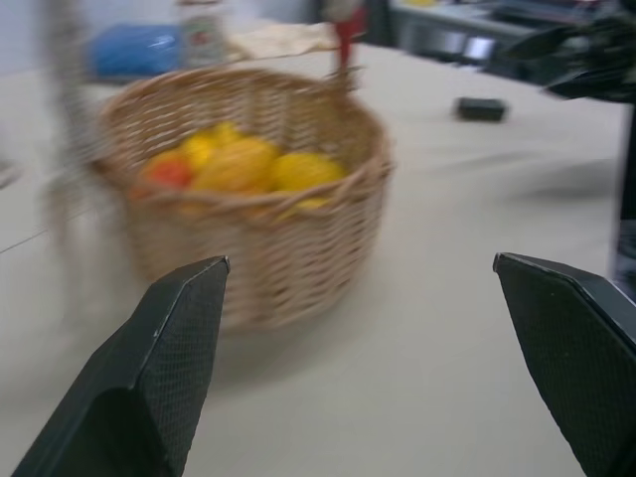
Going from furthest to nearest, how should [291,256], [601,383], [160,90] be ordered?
1. [160,90]
2. [291,256]
3. [601,383]

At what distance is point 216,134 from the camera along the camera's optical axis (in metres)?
0.325

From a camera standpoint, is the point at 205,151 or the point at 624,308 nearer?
the point at 624,308

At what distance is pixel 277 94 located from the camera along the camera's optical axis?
34.1 centimetres

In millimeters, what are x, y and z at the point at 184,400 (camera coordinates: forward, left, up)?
(69, 24, -29)

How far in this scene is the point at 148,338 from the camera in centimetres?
6.2

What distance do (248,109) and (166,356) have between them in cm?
31.0

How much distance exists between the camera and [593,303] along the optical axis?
0.068 metres

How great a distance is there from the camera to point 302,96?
1.118 ft

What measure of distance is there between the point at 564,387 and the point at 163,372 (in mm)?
73

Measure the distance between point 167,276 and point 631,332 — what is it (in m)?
0.085

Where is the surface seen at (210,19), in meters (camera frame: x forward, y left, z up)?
(0.586, 0.163, 0.334)

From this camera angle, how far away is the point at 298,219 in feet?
0.621

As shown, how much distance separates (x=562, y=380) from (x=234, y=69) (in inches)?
12.52

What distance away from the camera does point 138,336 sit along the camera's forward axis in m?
0.063

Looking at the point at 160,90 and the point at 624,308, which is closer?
the point at 624,308

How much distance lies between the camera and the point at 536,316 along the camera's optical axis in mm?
83

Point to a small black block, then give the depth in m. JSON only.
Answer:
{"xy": [482, 110], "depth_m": 0.546}
